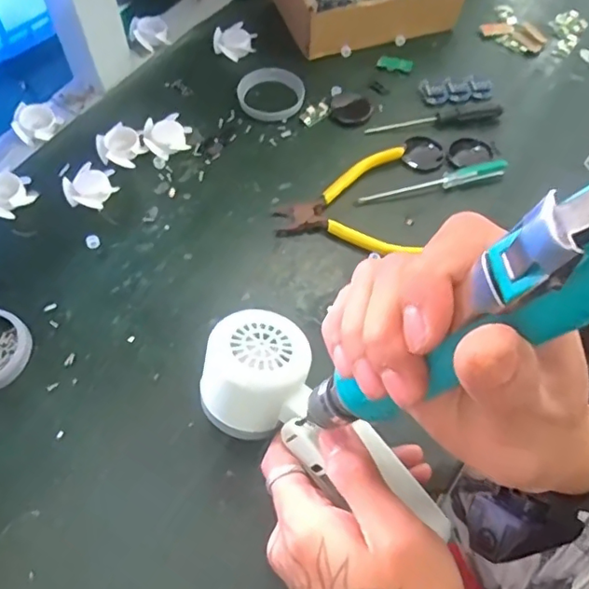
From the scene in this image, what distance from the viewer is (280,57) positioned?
1.765ft

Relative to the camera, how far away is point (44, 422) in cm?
36.1

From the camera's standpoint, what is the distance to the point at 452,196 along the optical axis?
0.453m

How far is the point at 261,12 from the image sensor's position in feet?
1.901

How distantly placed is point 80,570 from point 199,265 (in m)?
0.211

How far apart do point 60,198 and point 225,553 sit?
0.959 ft

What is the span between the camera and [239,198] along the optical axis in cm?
45.2

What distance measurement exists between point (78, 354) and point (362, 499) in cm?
22.0

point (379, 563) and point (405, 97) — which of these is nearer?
point (379, 563)

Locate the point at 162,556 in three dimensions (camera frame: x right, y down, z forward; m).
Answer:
(-0.077, 0.153, 0.328)

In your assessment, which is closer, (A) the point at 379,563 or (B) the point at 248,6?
(A) the point at 379,563

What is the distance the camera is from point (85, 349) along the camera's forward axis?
0.385 meters

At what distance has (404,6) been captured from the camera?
0.528 metres

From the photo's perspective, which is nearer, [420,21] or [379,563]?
[379,563]

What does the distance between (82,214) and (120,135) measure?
0.257ft

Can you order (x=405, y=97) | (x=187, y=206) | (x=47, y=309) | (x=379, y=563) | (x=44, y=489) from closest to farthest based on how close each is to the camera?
(x=379, y=563), (x=44, y=489), (x=47, y=309), (x=187, y=206), (x=405, y=97)

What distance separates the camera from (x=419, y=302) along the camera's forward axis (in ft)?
0.631

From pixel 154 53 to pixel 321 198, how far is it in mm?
232

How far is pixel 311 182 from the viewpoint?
461 mm

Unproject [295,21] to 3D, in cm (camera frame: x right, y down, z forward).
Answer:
(0.1, -25.6, 53.2)

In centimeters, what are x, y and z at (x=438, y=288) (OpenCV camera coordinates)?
(4.8, -0.2, 19.0)

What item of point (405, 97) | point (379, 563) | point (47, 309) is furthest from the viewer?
point (405, 97)

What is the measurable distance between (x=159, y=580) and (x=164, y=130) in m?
0.337
